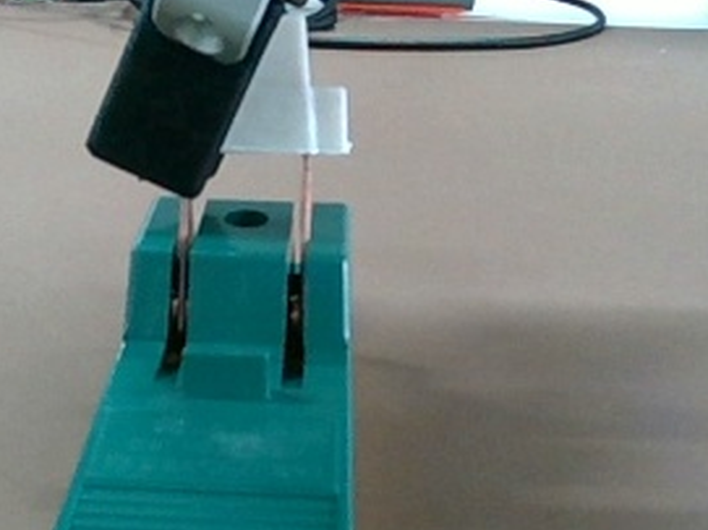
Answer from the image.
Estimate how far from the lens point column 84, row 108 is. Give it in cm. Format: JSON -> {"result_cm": 43}
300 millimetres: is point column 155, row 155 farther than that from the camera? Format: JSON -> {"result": false}
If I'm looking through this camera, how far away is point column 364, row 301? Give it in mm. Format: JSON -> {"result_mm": 278}
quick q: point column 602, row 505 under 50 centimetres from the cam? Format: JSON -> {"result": true}
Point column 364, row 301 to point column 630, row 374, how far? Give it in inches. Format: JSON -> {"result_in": 3}
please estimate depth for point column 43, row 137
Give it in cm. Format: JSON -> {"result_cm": 39}
